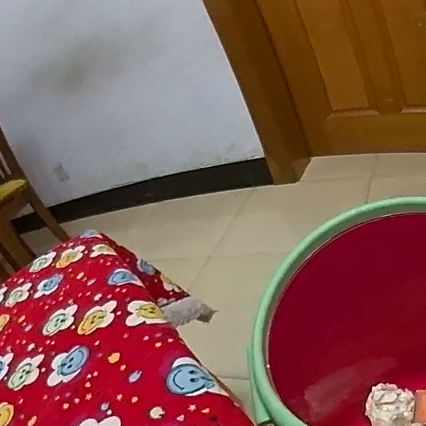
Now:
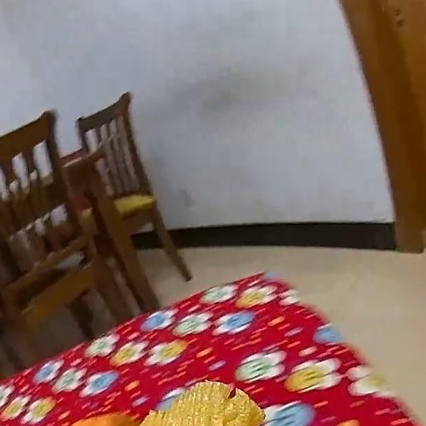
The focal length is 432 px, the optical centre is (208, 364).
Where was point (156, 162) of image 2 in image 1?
[26, 144]
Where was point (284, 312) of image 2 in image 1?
[89, 265]
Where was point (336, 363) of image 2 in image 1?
[116, 302]
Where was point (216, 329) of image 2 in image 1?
[34, 294]
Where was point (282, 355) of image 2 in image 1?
[76, 306]
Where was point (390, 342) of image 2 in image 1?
[270, 273]
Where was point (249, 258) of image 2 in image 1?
[130, 218]
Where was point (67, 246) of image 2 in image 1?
out of view
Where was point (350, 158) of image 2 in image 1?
[211, 103]
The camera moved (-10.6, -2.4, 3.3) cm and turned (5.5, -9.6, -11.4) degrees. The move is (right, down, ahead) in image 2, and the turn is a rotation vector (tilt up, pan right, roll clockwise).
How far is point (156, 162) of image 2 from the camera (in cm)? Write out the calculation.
Same point in image 1: (26, 144)
Lens distortion: too large to triangulate
Depth ≈ 211.9 cm
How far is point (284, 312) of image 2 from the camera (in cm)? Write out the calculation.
Same point in image 1: (89, 265)
Lens distortion: too large to triangulate
Depth ≈ 41.2 cm
